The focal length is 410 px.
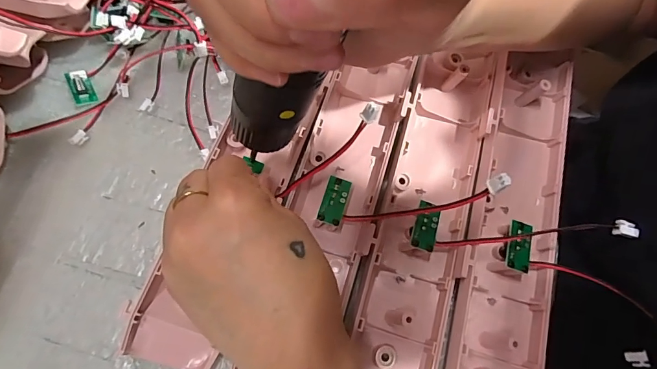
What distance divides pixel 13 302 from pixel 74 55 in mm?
174

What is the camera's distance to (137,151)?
0.900 feet

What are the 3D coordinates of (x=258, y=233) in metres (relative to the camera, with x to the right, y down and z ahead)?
(-0.029, 0.020, 0.167)

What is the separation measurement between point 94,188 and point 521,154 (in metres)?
0.290

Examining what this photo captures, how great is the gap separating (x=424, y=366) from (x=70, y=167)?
0.256 m

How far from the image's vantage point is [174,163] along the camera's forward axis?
0.891 ft

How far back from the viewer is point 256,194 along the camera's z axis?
0.566 ft

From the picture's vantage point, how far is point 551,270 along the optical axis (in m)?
0.241

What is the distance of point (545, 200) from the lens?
0.263 metres

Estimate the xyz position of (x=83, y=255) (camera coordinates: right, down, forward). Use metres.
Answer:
(-0.152, 0.044, 0.251)

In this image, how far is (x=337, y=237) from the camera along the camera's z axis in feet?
0.832

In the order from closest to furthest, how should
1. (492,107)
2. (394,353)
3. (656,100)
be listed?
(394,353), (492,107), (656,100)

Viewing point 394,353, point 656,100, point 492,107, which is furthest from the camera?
point 656,100

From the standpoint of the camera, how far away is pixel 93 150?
10.74 inches

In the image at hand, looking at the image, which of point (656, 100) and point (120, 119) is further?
point (656, 100)

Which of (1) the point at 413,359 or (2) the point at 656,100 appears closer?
(1) the point at 413,359

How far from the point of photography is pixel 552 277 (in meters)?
0.239

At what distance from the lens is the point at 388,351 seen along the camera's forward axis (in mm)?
231

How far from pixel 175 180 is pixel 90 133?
70 millimetres

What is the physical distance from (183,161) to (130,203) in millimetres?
42

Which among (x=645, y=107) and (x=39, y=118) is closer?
(x=39, y=118)

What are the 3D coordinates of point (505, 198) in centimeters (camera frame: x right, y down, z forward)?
(12.0, 0.9, 27.4)

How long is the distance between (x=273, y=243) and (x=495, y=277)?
0.504 ft
